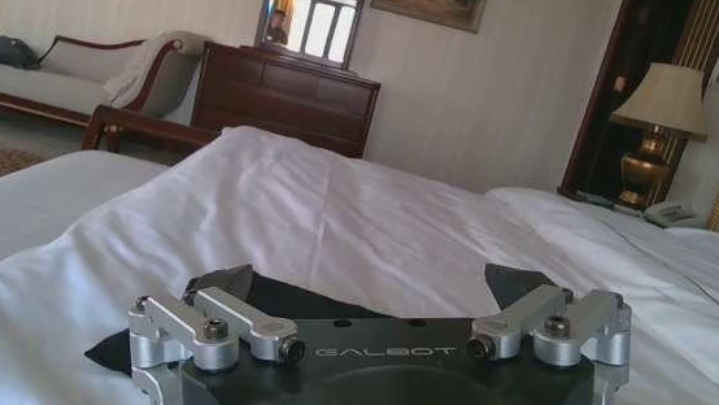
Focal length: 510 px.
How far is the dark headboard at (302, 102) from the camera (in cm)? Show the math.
Real size ≈ 111.9 cm
Edge pixels: (200, 83), (371, 115)
Size in the image = √((371 - 200)² + (115 - 83)²) = 174 px
Distance from the camera = focal length × real size / size in the image = 510 × 111.9 / 174 = 328.0 cm
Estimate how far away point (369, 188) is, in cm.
140.0
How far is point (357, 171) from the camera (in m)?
1.624
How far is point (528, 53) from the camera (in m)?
3.705
